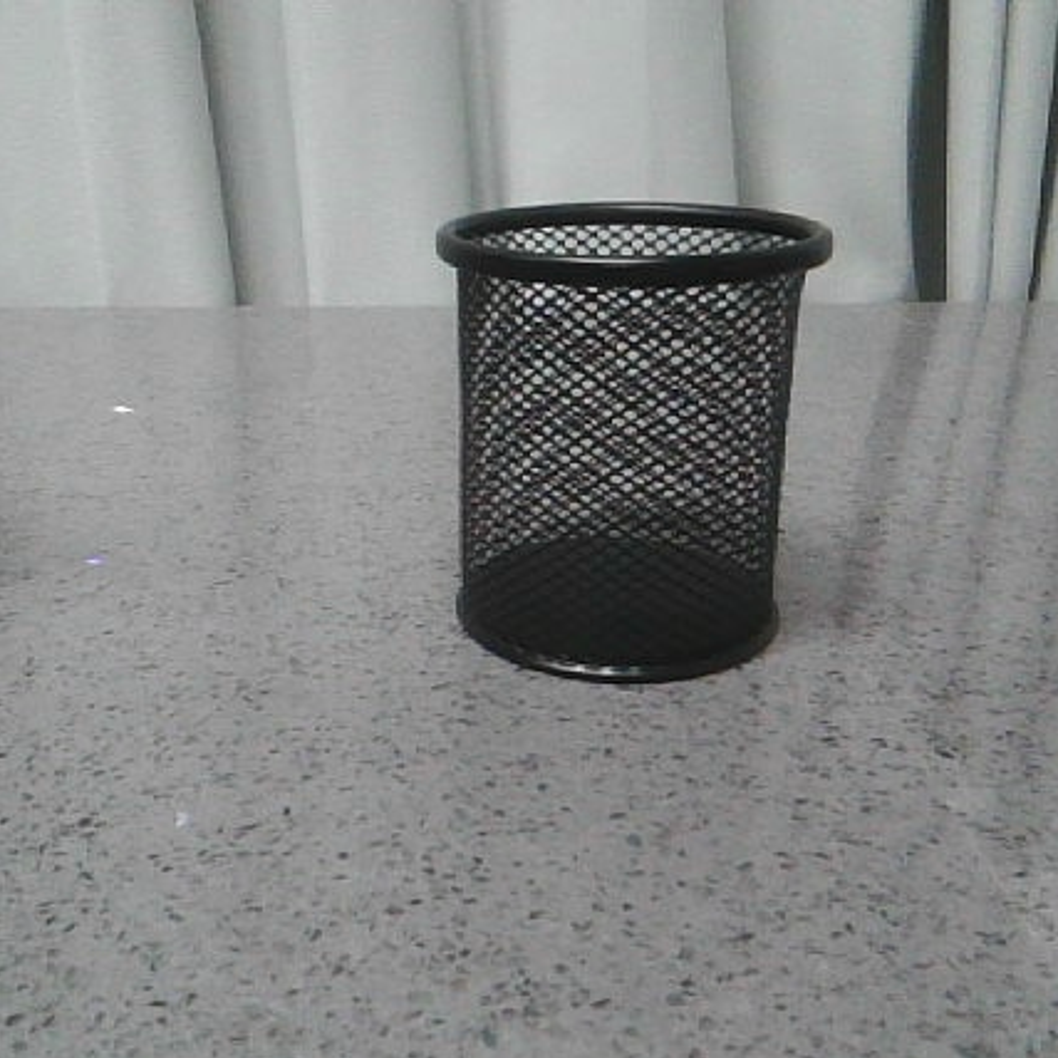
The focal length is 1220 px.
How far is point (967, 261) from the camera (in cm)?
67.6
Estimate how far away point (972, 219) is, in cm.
66.7
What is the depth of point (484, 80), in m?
0.685
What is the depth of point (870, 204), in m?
0.686
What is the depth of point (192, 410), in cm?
68.7
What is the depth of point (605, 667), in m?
0.280
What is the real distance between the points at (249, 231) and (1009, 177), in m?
0.423
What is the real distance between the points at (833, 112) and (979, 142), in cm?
7.9
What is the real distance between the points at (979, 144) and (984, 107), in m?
0.018
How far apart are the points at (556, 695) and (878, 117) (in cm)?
51.9
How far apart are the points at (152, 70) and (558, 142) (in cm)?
21.2
